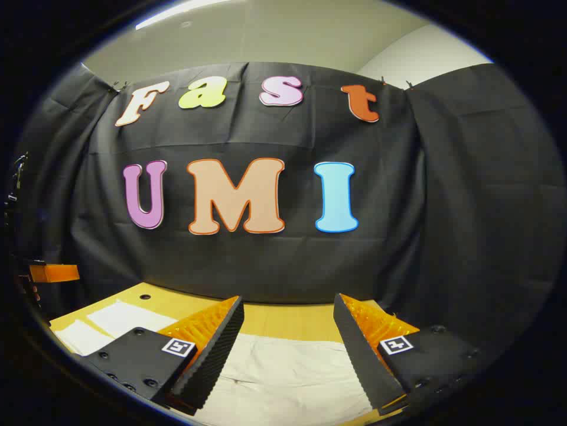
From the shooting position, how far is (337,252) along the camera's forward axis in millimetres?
666

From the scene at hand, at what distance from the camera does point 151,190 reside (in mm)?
588

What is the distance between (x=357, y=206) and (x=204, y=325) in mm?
683

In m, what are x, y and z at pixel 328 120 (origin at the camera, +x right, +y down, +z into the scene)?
(0.181, -0.434, 0.686)

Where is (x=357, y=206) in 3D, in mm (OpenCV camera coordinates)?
(278, -30, 683)

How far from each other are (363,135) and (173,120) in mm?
808

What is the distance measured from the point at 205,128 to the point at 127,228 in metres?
0.568

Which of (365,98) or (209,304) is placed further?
(365,98)

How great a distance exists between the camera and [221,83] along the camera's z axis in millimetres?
640

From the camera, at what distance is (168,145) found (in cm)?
60.5

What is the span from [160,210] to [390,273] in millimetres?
971

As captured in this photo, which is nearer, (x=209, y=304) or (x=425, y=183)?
(x=209, y=304)

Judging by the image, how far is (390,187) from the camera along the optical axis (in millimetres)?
689

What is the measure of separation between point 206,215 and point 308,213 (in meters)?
0.360

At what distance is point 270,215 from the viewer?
0.657 meters

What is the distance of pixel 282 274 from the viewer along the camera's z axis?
0.663 meters

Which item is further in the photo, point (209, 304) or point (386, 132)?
point (386, 132)

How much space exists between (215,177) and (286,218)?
299 mm

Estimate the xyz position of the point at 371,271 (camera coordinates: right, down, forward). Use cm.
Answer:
(35.5, 26.7, 67.4)

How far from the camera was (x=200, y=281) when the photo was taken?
65.7 cm

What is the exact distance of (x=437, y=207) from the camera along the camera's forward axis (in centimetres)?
62.9
